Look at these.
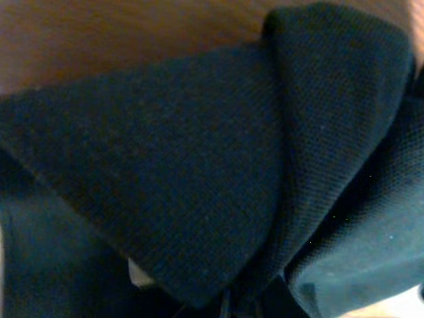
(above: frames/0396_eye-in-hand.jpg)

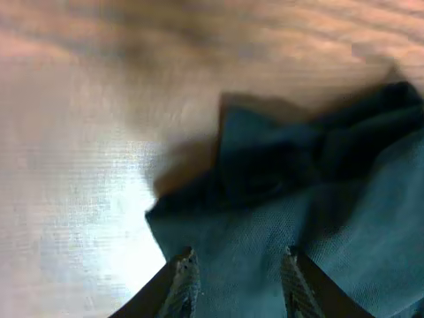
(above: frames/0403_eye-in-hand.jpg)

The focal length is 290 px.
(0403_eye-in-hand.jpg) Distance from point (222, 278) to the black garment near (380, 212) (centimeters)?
9.7 cm
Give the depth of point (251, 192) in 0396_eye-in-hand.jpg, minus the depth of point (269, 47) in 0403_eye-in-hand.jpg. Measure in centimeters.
-10.2 cm
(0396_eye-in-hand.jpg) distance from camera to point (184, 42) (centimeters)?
8.9 cm
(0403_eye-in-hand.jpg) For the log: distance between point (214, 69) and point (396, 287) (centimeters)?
17.9 cm
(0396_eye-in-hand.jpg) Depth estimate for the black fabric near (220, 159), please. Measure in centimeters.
7.5 cm
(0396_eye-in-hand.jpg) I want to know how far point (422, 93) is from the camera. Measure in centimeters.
9.0 cm
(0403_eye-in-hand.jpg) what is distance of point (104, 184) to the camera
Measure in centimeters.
18.1 cm
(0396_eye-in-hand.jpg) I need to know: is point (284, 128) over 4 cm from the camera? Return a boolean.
true
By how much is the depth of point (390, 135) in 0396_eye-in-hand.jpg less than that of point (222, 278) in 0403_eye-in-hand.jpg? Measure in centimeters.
6.8 cm
